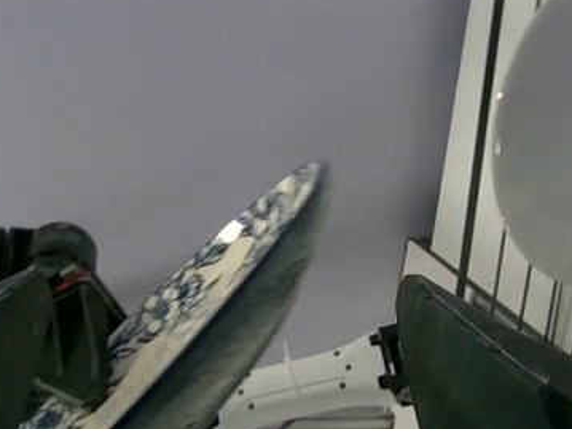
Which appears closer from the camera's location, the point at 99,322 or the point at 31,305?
the point at 31,305

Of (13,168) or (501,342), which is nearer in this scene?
(501,342)

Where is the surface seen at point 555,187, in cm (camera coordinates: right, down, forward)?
(14.7, -1.5, 35.0)

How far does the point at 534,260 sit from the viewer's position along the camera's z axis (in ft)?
1.231

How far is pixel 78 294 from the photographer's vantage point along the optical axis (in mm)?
352

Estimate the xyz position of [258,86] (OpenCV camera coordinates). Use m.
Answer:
(-0.038, -0.174, 0.853)

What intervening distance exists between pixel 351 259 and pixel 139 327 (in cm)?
66.5

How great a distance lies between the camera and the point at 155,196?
86.5 centimetres

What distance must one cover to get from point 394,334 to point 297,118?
0.353 meters

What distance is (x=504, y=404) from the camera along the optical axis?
0.088 meters

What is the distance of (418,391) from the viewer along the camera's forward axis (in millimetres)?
130

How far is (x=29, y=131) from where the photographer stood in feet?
2.634

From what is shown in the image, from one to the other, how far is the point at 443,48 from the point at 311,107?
0.672 feet

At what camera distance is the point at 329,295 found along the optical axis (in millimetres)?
969

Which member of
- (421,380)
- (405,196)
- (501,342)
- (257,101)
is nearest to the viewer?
(501,342)

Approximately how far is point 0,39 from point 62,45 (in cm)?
7.7

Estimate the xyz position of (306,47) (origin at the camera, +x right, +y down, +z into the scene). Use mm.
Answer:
(27, -228, 851)

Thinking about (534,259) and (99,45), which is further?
(99,45)

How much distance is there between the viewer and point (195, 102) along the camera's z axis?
840mm

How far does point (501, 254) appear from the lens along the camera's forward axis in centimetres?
72.3

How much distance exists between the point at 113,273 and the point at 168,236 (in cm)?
9.4

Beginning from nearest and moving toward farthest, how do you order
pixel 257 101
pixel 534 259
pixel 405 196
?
pixel 534 259 < pixel 257 101 < pixel 405 196

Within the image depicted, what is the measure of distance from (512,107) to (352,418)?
748 mm
